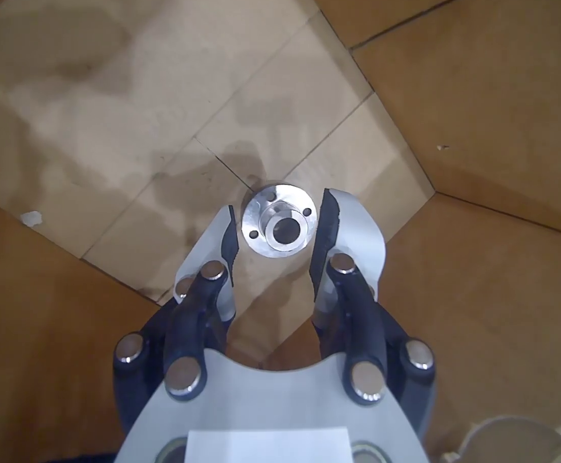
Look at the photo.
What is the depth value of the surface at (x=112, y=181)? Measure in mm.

Close to 143 millimeters.

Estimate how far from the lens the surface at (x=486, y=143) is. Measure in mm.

123 millimeters.

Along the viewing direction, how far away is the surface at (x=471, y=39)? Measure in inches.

The camera is 3.4 inches from the surface at (x=471, y=39).

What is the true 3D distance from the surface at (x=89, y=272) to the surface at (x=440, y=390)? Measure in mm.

It comes to 220 millimeters.

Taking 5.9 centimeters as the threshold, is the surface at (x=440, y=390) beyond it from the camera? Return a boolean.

True

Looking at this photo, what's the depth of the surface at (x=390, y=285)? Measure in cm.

Depth: 19.3 centimeters.

